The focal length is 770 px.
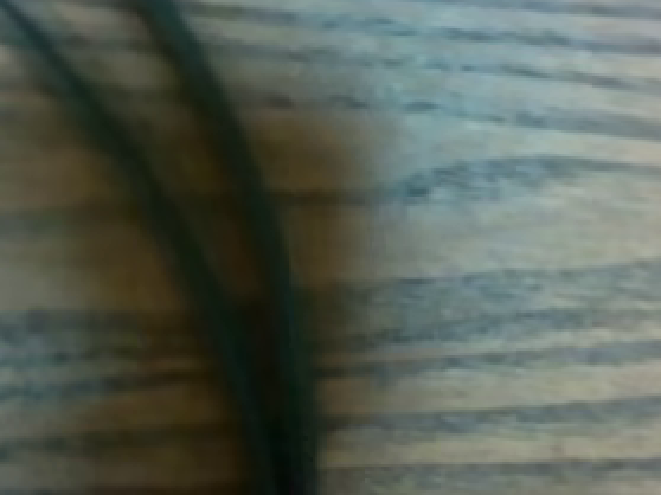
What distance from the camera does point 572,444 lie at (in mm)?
98

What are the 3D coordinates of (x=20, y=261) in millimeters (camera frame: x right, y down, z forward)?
(-36, 2, 88)

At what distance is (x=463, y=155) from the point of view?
93 mm

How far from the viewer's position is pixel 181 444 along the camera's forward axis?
3.62 inches

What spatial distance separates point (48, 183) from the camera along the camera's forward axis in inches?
3.46

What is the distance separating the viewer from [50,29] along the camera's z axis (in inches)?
3.41

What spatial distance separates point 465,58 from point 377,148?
0.014 m

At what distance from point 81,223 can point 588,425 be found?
6.7 cm

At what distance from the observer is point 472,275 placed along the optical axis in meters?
0.095

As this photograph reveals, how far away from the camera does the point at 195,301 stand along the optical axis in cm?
9.1

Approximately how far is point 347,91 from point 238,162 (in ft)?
0.049

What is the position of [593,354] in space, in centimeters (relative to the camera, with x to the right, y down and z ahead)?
(3.3, 1.3, 9.7)

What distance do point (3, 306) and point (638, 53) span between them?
0.264 feet

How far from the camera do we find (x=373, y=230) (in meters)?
0.093

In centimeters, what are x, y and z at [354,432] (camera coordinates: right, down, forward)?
(0.3, 2.3, 9.4)

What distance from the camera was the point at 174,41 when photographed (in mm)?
88
